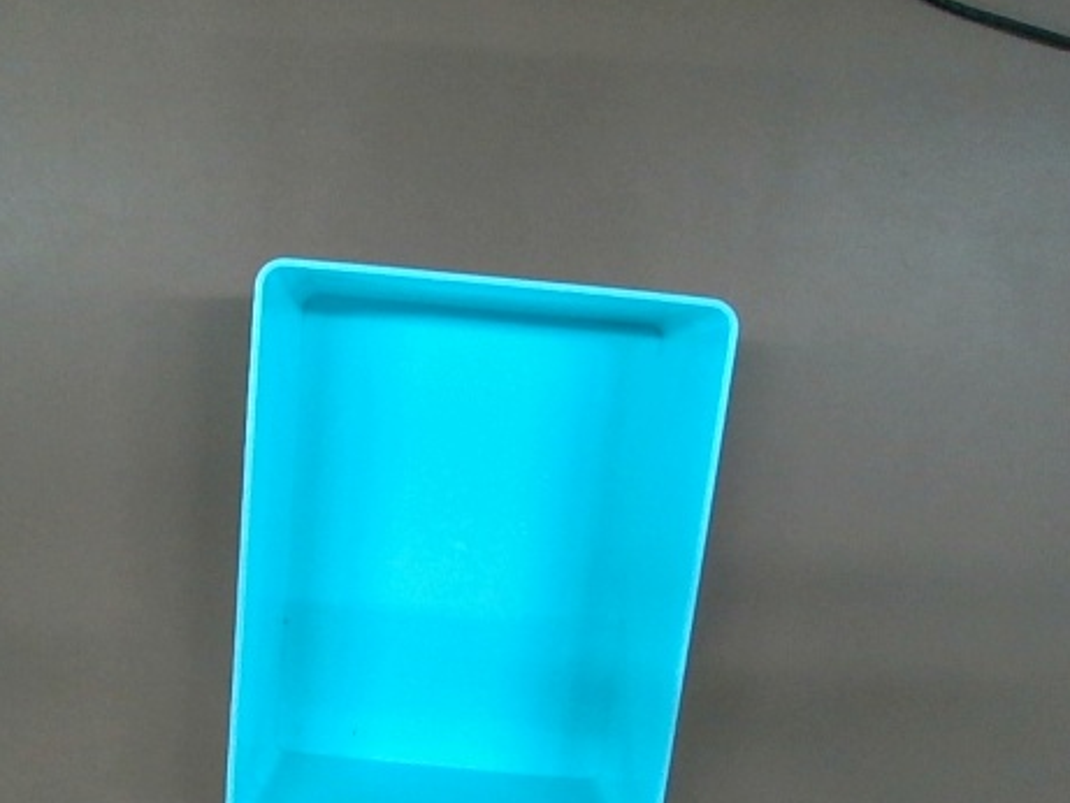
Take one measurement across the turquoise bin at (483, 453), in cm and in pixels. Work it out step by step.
Actual span ≈ 24.0 cm
Edge pixels: (241, 550), (694, 590)
Span in pixels = √((694 - 241)² + (590 - 550)²) = 455 px
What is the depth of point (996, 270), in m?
0.528
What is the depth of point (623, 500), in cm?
55.4
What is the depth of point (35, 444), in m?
0.560
